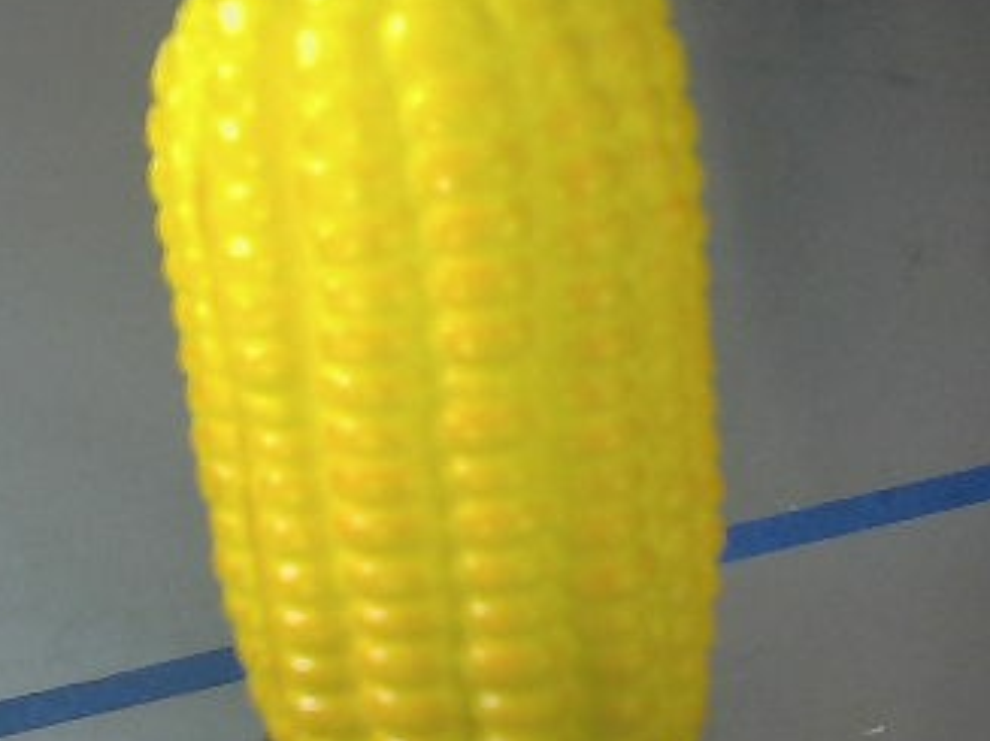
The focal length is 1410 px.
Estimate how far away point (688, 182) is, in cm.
12.9
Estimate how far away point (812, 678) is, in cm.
39.4
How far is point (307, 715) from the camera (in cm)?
13.1
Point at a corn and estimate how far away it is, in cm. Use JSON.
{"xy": [428, 173], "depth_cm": 11.7}
